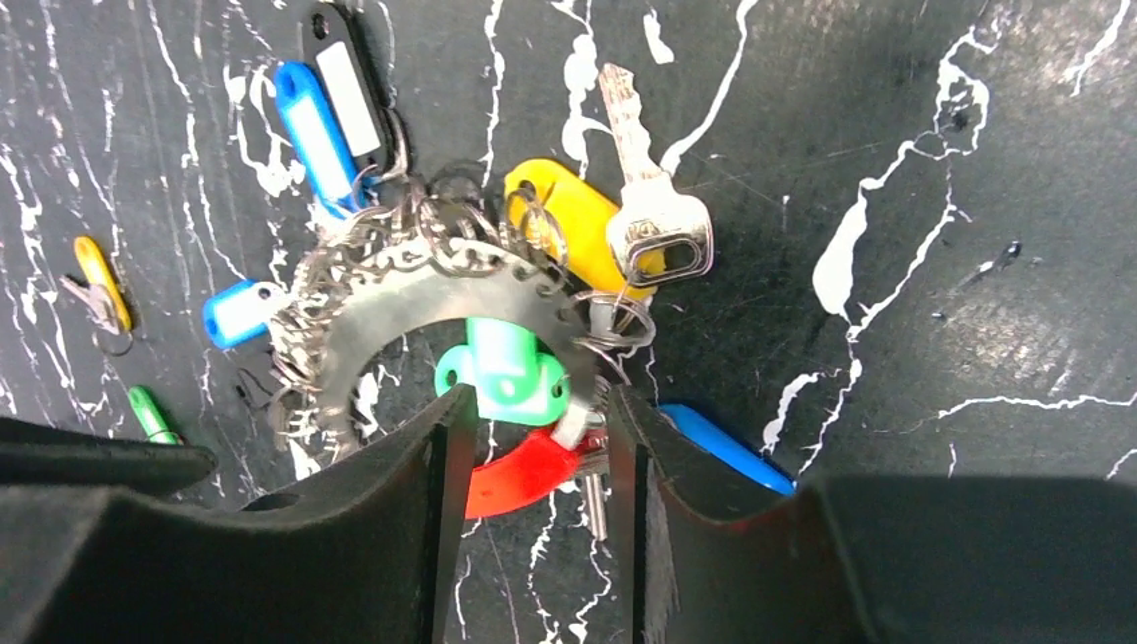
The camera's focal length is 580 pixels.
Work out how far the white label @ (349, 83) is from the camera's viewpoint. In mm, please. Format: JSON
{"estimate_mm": 168}
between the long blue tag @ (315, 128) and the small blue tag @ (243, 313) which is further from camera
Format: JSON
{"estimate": "small blue tag"}
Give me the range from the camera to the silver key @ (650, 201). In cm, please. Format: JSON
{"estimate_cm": 14.3}
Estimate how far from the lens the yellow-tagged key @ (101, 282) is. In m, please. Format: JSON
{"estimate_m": 0.277}
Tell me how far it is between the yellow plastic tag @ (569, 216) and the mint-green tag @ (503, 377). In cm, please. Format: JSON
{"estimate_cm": 5.2}
